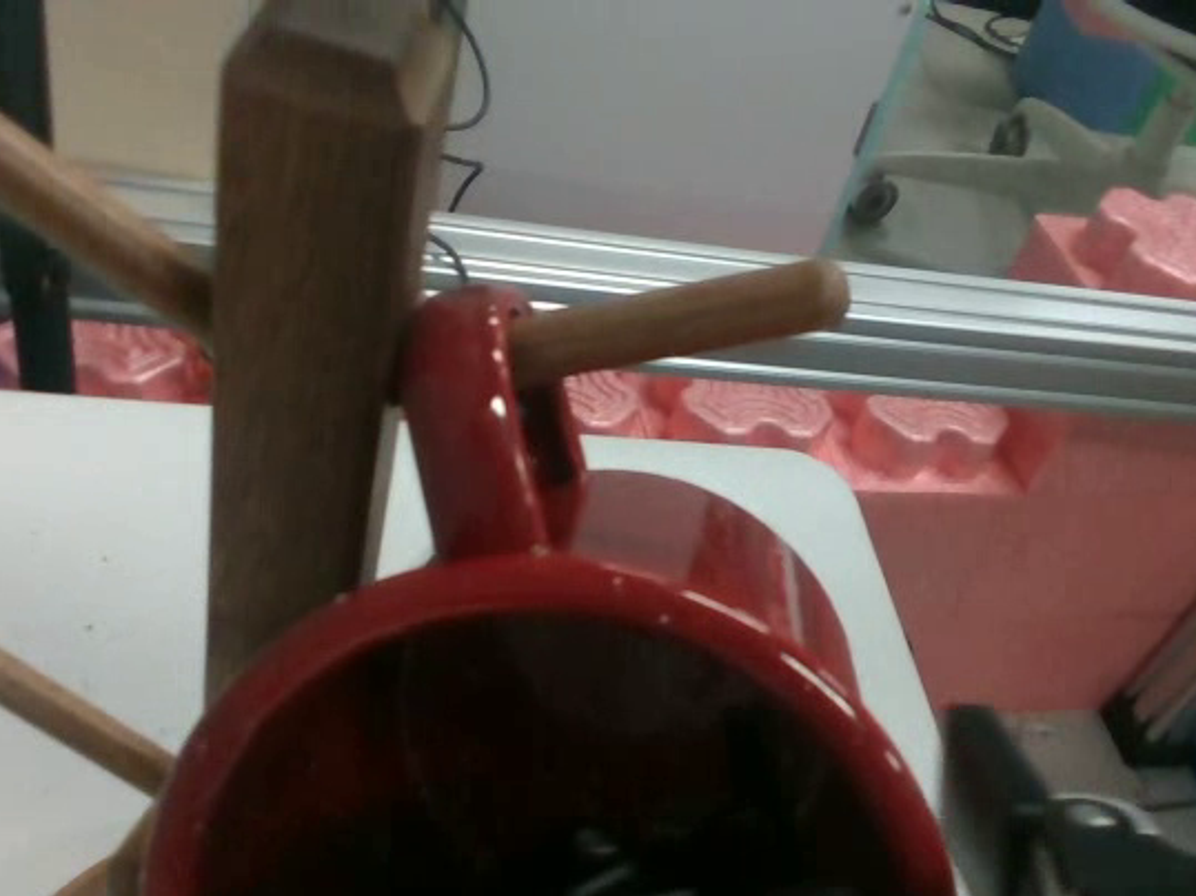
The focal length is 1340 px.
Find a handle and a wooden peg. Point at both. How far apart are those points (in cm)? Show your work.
Handle: at (473, 433), depth ≈ 16.5 cm
Wooden peg: at (693, 318), depth ≈ 17.3 cm
Offset across the image ≈ 3.1 cm
Depth offset = 17.3 - 16.5 = 0.8 cm
Distance = √(offset across the image² + depth offset²) = √(3.1² + 0.8²) = 3.2 cm
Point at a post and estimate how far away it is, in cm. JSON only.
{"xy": [307, 333], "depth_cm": 16.6}
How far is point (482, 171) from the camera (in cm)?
95.7
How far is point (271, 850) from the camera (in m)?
0.19
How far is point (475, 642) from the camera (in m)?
0.22
